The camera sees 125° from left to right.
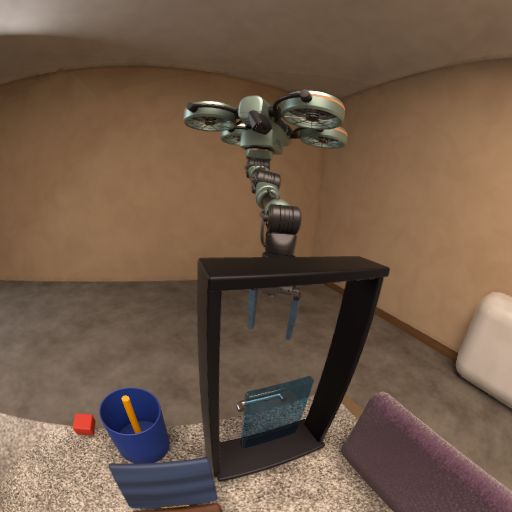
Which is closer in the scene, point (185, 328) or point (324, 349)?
point (324, 349)

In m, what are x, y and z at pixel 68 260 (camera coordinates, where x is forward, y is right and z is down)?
(2.680, -2.750, 0.066)

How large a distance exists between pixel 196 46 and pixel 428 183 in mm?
3219

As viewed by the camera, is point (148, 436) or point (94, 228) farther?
point (94, 228)

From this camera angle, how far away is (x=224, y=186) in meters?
3.332

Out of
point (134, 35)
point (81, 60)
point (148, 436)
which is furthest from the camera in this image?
point (81, 60)

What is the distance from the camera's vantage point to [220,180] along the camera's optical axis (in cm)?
328.6

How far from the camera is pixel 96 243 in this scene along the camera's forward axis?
2.812m

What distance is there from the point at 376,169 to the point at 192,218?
2.681m

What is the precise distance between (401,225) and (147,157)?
3.422 m

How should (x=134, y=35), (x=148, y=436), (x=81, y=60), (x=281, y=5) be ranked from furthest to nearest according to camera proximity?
1. (x=81, y=60)
2. (x=134, y=35)
3. (x=281, y=5)
4. (x=148, y=436)

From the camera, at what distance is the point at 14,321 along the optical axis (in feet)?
4.905

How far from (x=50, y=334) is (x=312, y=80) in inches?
180.12

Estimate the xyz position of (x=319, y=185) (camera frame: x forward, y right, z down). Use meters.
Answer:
(3.934, 1.125, -1.249)

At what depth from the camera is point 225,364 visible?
1738mm

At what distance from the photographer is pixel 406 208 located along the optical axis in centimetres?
237.2

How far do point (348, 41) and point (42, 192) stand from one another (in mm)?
4353

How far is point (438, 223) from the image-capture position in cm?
198.0

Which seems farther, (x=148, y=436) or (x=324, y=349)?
(x=324, y=349)

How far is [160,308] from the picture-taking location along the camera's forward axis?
2.504 meters

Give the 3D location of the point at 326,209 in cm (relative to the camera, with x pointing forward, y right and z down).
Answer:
(381.1, 119.6, -78.9)

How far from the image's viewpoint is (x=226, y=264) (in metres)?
0.262

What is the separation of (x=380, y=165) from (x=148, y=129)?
3.201 metres
